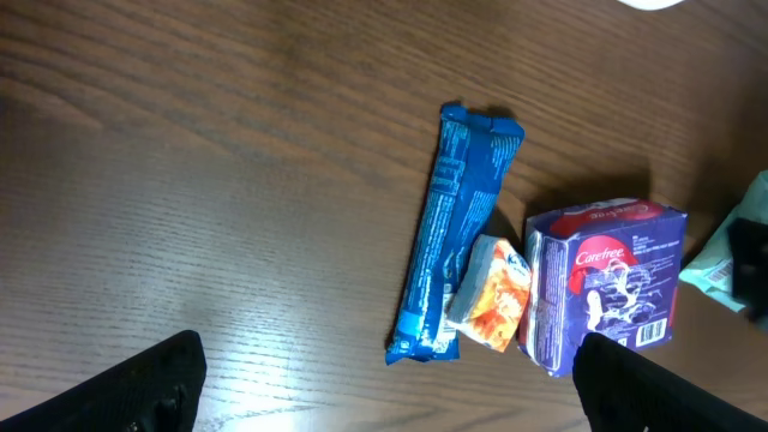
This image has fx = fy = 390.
**How far is the purple pack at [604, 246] laterally from where the fingertips are? No need to be exact.**
right by 6 inches

